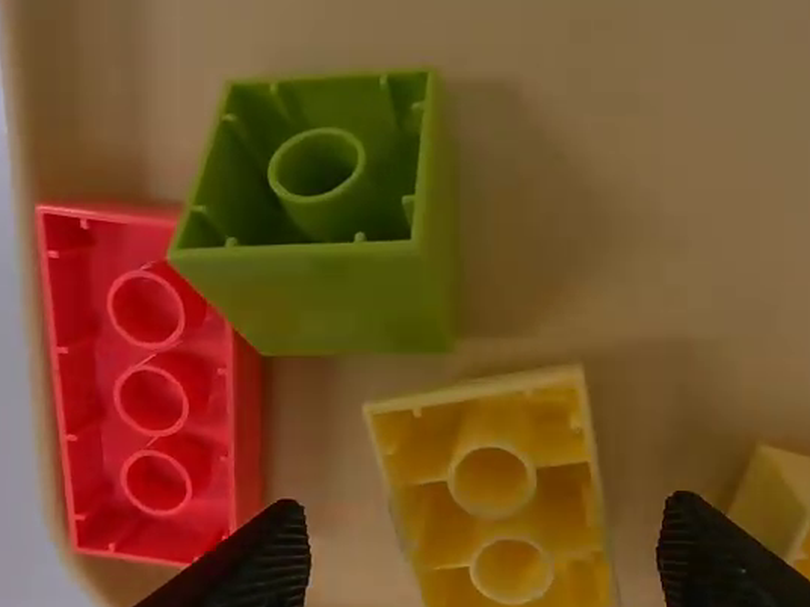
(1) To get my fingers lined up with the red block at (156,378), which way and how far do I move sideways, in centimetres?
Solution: Left: 5.9 centimetres
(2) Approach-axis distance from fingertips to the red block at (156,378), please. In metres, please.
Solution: About 0.020 metres
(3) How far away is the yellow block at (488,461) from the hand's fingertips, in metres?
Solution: About 0.011 metres
